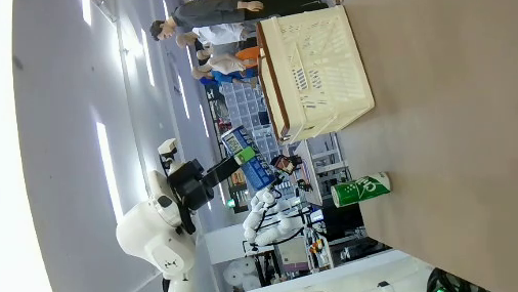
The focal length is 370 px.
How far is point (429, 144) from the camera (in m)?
0.55
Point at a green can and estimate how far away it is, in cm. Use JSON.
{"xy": [372, 186], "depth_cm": 79.2}
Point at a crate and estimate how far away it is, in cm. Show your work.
Position in the image: (314, 82)
Edges: (262, 85), (361, 59)
Apparent size = √((361 − 262)² + (85 − 59)²) = 102 px
Real size ≈ 22.2 cm
Depth = focal length × real size / apparent size = 370 × 22.2 / 102 = 80.5 cm
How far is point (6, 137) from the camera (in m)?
2.02
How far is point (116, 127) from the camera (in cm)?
372.9
